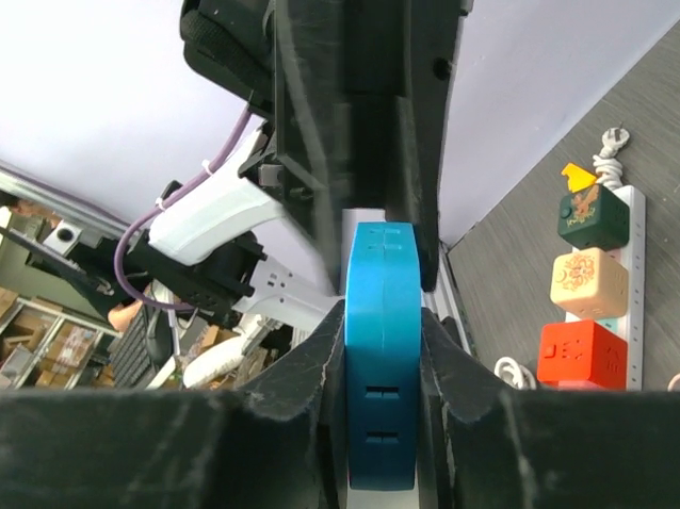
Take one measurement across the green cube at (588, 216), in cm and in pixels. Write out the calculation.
True size ~ 7.4 cm
Endpoints: (560, 214), (629, 219)
Apparent size = sqrt((629 - 560)**2 + (219 - 214)**2) = 69 px
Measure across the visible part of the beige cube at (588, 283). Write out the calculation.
True size ~ 7.7 cm
Endpoints: (551, 283), (628, 283)
Apparent size = 628 - 551 = 77 px
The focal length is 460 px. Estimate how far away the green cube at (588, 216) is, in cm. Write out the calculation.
Depth = focal length * true size / apparent size = 460 * 7.4 / 69 = 49.3 cm
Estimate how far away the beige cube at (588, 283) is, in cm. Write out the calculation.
Depth = focal length * true size / apparent size = 460 * 7.7 / 77 = 46.0 cm
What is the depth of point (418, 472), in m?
0.108
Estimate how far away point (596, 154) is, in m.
0.623
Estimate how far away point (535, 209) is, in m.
0.716
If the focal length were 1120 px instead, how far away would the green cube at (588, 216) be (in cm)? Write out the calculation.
Depth = focal length * true size / apparent size = 1120 * 7.4 / 69 = 120.1 cm
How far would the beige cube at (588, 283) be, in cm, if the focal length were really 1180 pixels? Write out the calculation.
Depth = focal length * true size / apparent size = 1180 * 7.7 / 77 = 118.0 cm
